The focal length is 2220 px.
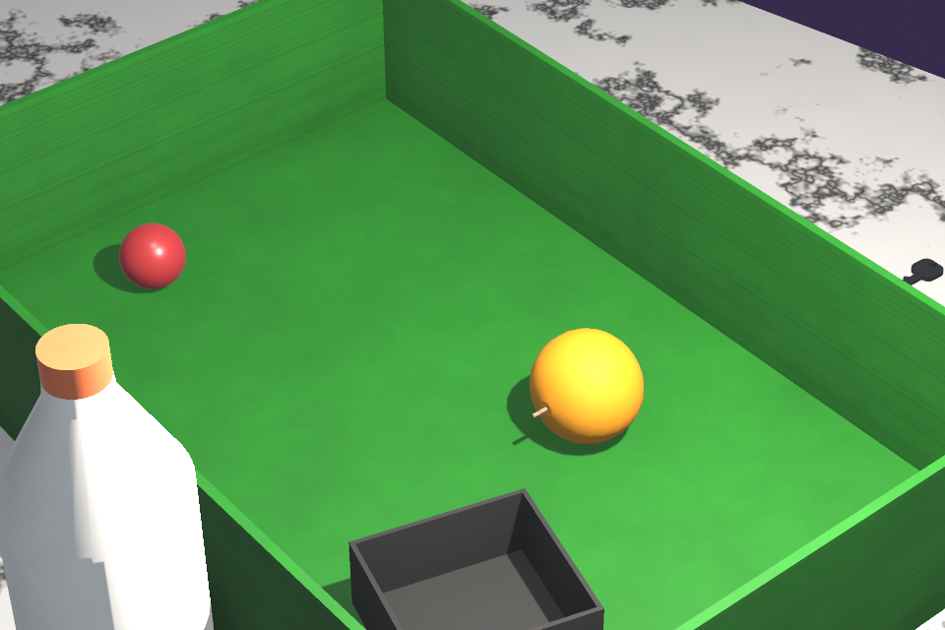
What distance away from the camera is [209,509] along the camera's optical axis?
1.127m

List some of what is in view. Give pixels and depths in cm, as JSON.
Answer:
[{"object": "ball", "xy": [152, 256], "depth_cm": 141.1}]

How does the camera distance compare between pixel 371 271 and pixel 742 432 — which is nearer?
pixel 742 432

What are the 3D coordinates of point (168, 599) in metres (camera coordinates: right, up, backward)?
(-0.132, -0.124, -0.964)

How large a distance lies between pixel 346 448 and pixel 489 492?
9.3cm

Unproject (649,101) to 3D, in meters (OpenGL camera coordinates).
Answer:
(0.128, 0.155, -1.611)

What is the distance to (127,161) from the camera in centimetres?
148.0

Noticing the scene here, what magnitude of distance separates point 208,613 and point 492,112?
23.02 inches

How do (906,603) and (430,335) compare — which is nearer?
(906,603)

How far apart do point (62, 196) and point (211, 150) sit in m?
0.117

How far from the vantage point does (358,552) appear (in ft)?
3.891

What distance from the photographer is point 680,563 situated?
1.244 meters

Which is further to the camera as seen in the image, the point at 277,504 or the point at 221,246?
the point at 221,246

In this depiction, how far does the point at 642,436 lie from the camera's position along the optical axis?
1.326m

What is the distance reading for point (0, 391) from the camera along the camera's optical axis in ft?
4.310

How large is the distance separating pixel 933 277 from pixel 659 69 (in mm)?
302

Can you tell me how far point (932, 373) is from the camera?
1.256 metres

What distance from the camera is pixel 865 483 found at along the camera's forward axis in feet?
4.243
